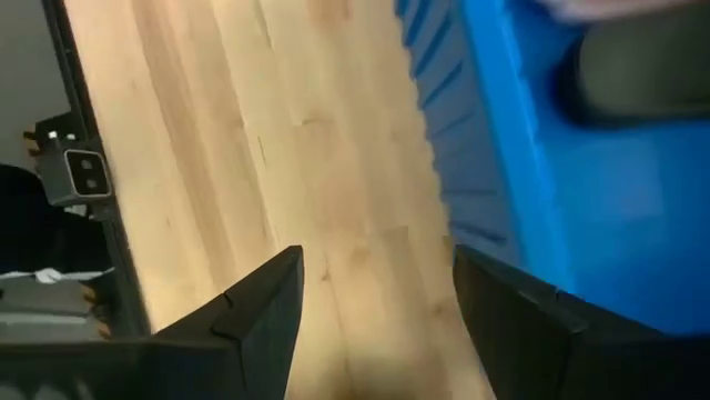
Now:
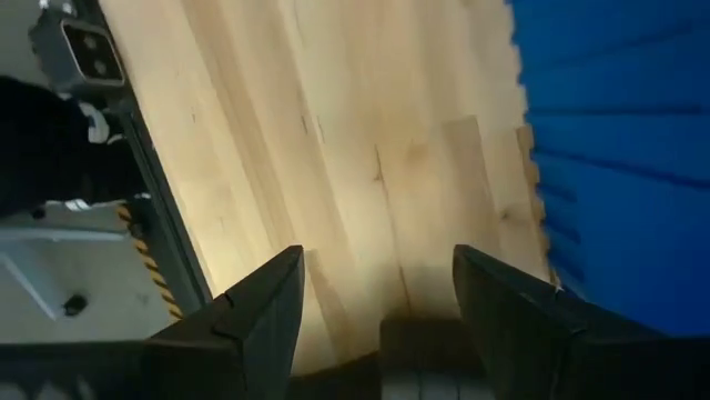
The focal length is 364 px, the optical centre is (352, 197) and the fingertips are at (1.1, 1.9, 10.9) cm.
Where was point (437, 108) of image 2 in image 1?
[378, 218]
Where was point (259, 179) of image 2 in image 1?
[221, 279]
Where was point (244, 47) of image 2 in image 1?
[216, 167]
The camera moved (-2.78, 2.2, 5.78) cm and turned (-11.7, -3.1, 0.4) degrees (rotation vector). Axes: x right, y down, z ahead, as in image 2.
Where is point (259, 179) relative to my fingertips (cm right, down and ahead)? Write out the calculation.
Same point in image 1: (221, 279)
Lens distortion: small, but the point shifts too little to triangulate reliably
Depth ~ 32.7 cm
Right of the camera = (x - centre x) * depth / focal length = (259 - 352) * 32.7 / 364 = -8.4 cm
Down from the camera = (y - centre y) * depth / focal length = (179 - 197) * 32.7 / 364 = -1.6 cm
Offset = (right, down, depth) - fingertips = (-8.4, -1.6, 32.7) - (1.1, 1.9, 10.9) = (-9.5, -3.5, 21.8) cm
Is that point where the fingertips would close? no
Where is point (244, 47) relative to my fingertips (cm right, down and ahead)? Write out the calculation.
Same point in image 1: (216, 167)
Lens distortion: small
With the camera's turn undone = (216, 167) rotated by (11.7, 3.1, -0.4) degrees = (233, 92)
Parallax in y = 92 - 47 = 45 px
Pixels from centre = 92 - 197 = -105 px
Depth = (focal length * move down - pixels from centre * move ahead) / parallax = (364 * 2.2 - (-105) * 5.78) / 45 = (800.8 - (-606.9)) / 45 = 1407.7 / 45 = 31.3 cm
Right of the camera = (x - centre x) * depth / focal length = (244 - 352) * 31.3 / 364 = -9.3 cm
Down from the camera = (y - centre y) * depth / focal length = (47 - 197) * 31.3 / 364 = -12.9 cm
Offset = (right, down, depth) - fingertips = (-9.3, -12.9, 31.3) - (1.1, 1.9, 10.9) = (-10.4, -14.8, 20.4) cm
Is that point where the fingertips would close? no
